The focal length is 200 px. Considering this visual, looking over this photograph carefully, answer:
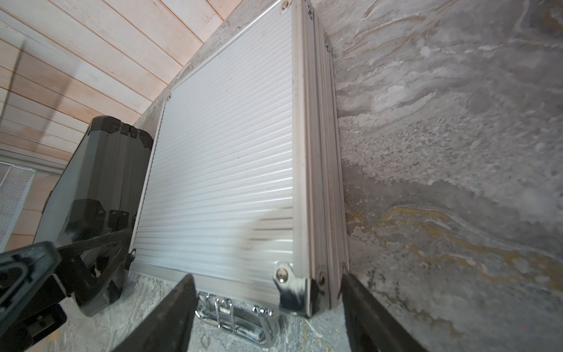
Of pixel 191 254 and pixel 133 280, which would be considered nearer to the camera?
pixel 191 254

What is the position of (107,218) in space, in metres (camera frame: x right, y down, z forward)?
(-0.229, 0.059, 0.277)

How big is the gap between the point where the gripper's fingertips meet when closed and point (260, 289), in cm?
1.3

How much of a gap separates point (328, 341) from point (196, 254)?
0.346 feet

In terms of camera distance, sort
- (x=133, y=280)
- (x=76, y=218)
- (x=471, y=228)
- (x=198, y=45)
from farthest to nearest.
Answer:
1. (x=198, y=45)
2. (x=133, y=280)
3. (x=76, y=218)
4. (x=471, y=228)

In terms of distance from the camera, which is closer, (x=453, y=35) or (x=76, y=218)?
(x=453, y=35)

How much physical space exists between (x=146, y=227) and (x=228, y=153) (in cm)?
12.6

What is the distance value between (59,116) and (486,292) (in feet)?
2.737

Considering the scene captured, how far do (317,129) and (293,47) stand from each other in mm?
59

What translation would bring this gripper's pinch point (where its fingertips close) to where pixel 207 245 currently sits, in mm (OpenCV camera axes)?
(-44, -4, 42)

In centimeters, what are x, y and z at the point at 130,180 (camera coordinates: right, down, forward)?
(-23.2, 1.1, 32.8)

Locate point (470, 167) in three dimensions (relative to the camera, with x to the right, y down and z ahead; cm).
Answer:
(11.5, -0.3, 11.2)

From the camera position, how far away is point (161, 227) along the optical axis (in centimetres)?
18.4

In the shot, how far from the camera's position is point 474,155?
11.2 cm

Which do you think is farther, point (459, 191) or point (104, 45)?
point (104, 45)

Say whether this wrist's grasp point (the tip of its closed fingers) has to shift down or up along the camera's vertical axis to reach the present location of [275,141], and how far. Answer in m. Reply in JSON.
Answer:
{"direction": "up", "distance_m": 0.070}

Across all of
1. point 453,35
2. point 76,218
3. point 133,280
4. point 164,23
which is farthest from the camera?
point 164,23

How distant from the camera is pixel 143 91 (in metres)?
0.520

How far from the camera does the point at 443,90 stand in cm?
12.9

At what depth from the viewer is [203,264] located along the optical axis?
0.136 meters

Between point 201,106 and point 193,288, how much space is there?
0.546 feet

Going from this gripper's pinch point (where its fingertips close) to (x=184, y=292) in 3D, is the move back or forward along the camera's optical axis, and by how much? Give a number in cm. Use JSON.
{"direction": "back", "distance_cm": 1.9}

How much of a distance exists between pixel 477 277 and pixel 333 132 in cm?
11.0

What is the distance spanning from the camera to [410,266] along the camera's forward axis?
11.6 centimetres

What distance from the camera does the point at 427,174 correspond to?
122 millimetres

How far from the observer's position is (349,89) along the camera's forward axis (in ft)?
0.559

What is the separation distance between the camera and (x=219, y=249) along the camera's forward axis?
130 mm
